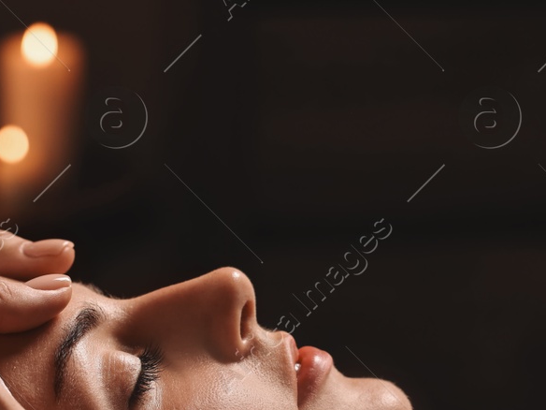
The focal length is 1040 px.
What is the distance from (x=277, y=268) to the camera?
2129 mm

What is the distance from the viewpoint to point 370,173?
2.09 meters

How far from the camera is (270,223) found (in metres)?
2.11

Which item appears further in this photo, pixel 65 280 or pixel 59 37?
pixel 59 37

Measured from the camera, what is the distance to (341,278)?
6.85 feet

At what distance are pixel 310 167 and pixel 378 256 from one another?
23 centimetres

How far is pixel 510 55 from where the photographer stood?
210 cm

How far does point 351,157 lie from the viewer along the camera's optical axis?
208 cm

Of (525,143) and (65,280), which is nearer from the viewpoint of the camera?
(65,280)

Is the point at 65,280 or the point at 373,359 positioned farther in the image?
the point at 373,359

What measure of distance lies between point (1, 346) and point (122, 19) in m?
1.56

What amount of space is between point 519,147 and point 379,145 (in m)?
0.28

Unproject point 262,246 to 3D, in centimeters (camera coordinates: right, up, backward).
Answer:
(-2, -9, -212)

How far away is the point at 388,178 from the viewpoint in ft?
6.85

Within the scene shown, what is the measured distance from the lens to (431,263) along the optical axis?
2.09 metres

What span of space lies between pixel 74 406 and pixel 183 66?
57.9 inches

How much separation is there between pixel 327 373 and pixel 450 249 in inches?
46.4

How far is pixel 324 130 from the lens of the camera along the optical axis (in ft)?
6.84

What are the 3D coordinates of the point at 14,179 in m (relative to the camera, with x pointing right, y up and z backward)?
(-0.52, 0.05, -2.11)

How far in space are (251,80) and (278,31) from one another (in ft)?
0.36

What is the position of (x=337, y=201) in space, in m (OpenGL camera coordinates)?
(0.13, 0.00, -2.09)
